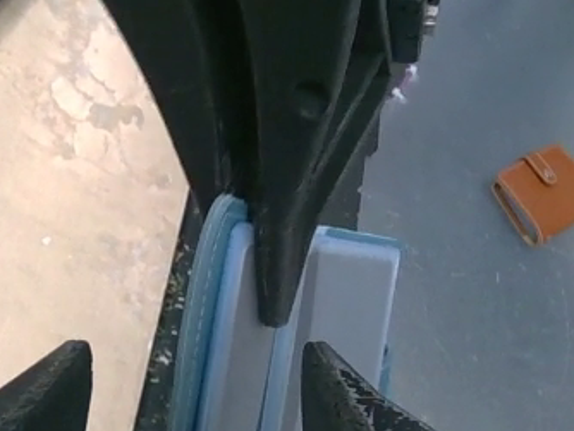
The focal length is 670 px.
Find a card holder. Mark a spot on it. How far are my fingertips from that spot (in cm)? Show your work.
Where the fingertips would meet: at (198, 358), depth: about 14.8 cm
Card holder: at (545, 193), depth: about 64.8 cm
Ahead = object depth - fingertip depth = 64.8 - 14.8 = 50.0 cm
Right of the fingertips: about 31.0 cm
Down from the fingertips: about -7.7 cm
Straight-line distance = sqrt(ahead^2 + right^2 + down^2) = sqrt(50.0^2 + 31.0^2 + (-7.7)^2) = 59.3 cm
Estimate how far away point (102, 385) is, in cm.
47.8
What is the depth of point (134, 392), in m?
0.48
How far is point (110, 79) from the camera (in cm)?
57.9
